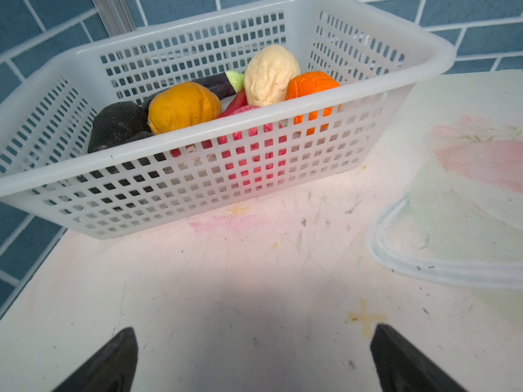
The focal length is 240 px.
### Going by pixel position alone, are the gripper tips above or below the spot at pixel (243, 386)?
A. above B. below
A

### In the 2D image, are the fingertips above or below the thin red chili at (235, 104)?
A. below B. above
A

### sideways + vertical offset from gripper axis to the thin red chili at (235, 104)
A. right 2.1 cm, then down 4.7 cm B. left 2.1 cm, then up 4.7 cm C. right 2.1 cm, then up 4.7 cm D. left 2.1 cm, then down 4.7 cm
B

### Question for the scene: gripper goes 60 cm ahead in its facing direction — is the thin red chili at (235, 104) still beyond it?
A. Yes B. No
B

